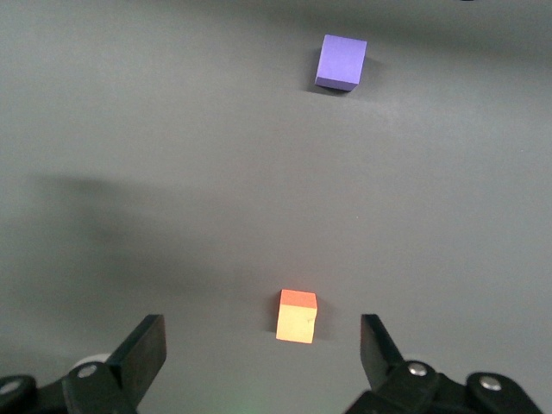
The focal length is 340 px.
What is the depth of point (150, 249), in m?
0.594
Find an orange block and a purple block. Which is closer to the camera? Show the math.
Orange block: pixel (297, 305), depth ≈ 54.0 cm
Purple block: pixel (341, 56), depth ≈ 47.4 cm
Compare the depths: 47.4 < 54.0
Closer to the camera: purple block
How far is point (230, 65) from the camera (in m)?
0.537
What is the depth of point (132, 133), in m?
0.562
